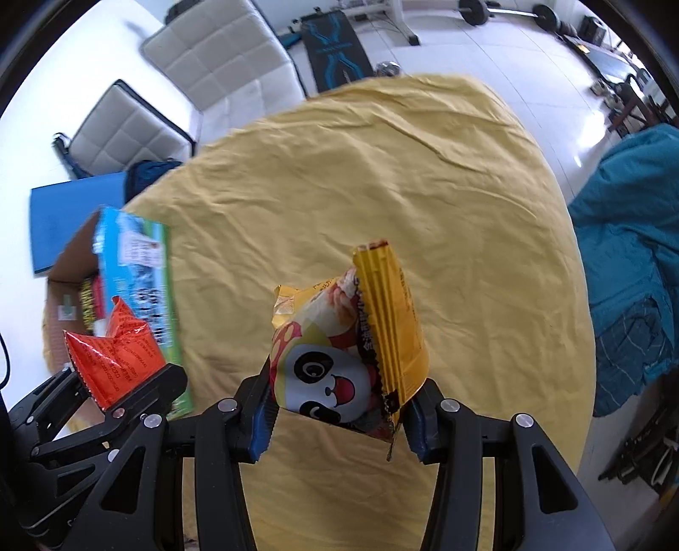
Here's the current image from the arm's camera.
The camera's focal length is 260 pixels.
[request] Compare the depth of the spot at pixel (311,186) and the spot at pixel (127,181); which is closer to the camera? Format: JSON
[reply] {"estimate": "spot at pixel (311,186)"}
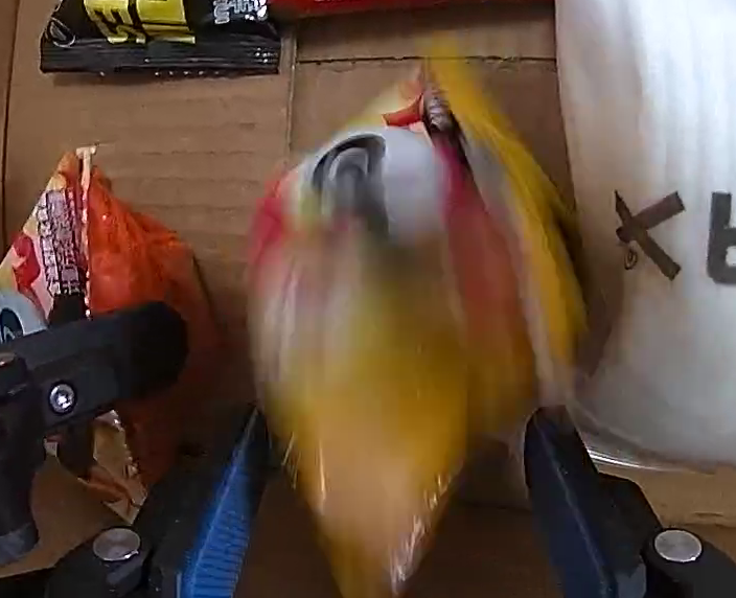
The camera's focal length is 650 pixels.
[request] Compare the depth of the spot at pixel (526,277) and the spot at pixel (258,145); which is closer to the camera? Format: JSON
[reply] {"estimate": "spot at pixel (526,277)"}
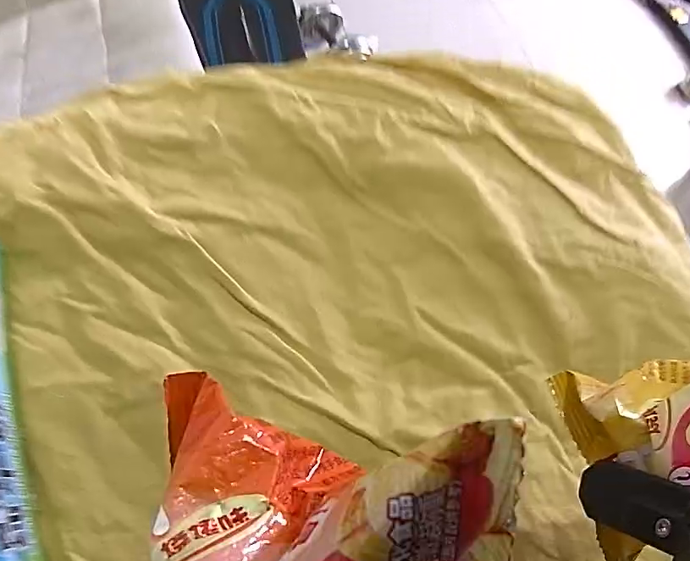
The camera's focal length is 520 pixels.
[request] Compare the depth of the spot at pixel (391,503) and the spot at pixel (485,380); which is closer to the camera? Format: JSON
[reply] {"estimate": "spot at pixel (391,503)"}
